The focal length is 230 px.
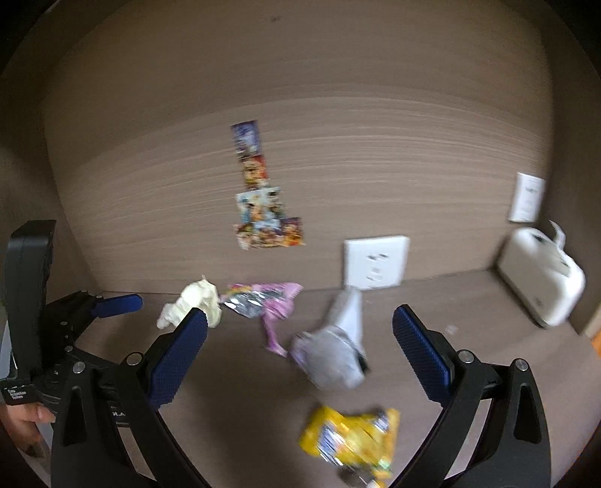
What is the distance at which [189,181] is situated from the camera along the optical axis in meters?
0.256

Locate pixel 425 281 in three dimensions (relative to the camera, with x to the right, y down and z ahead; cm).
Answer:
(19.8, 5.3, 32.5)

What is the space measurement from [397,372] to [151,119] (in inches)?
16.22

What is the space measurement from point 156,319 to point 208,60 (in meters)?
0.368

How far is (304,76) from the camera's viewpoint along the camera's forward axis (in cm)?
19.7

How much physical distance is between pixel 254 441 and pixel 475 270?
0.415m

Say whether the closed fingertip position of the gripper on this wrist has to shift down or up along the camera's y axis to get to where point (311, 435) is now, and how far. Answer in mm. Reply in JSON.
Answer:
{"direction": "down", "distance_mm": 130}

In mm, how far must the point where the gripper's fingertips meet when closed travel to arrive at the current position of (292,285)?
193

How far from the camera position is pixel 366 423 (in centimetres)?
15.6

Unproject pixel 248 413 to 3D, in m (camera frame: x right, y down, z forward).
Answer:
(-0.053, 0.170, 0.189)

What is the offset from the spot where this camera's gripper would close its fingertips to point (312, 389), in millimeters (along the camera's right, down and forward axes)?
(12, 112, 82)

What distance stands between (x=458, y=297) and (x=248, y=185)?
336 mm

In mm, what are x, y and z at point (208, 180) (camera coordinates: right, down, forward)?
(-112, -82, 260)

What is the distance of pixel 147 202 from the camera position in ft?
0.839

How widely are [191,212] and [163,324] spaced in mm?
161

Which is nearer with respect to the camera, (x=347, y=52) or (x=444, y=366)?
(x=444, y=366)

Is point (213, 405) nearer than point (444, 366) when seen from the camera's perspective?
No

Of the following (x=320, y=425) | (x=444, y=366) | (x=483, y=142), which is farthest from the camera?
(x=483, y=142)

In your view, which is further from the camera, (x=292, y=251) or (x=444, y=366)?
(x=292, y=251)

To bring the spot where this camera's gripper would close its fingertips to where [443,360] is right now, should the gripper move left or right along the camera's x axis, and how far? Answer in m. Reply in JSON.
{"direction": "right", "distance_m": 0.050}

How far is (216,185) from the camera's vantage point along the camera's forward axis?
0.868ft

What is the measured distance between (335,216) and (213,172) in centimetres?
15.8

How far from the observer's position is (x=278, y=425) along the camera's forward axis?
0.177 meters

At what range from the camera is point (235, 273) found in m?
0.333

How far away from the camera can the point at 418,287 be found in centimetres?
31.8

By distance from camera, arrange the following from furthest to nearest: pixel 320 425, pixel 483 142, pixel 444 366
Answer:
pixel 483 142 > pixel 320 425 > pixel 444 366

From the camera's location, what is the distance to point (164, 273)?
1.105 feet
